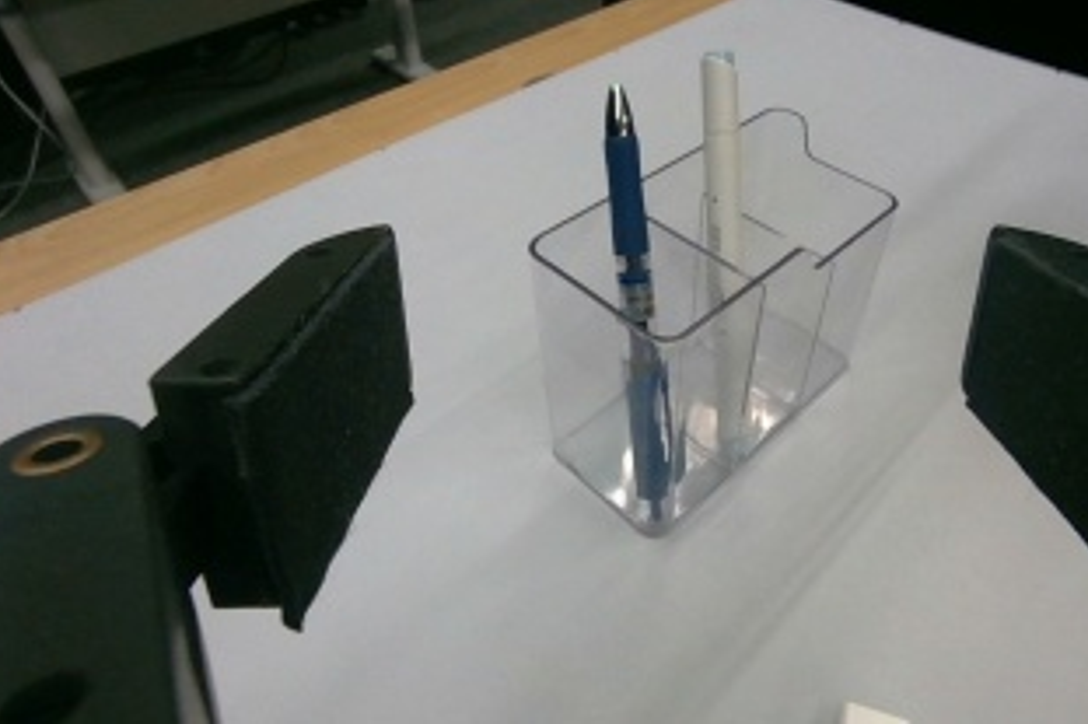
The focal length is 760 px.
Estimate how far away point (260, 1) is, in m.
1.673
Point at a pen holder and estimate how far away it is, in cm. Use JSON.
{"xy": [673, 393], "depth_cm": 22.1}
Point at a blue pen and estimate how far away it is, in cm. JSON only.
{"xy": [620, 145], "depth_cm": 24.2}
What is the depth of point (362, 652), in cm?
24.5
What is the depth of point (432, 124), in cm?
52.8
